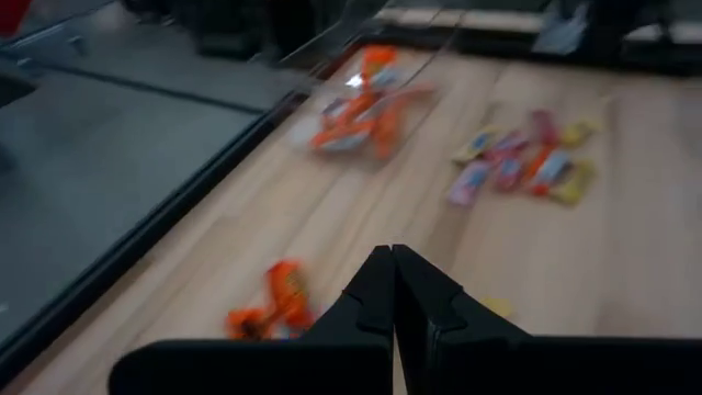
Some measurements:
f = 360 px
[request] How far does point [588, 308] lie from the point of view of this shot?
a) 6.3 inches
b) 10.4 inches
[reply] b)
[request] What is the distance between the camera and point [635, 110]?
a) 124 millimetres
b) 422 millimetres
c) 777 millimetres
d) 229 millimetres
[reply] b)
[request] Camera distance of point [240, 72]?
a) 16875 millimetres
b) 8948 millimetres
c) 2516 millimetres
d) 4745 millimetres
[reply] c)
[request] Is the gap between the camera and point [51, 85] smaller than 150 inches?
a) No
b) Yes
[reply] b)
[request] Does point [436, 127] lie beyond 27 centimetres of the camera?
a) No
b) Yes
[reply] b)
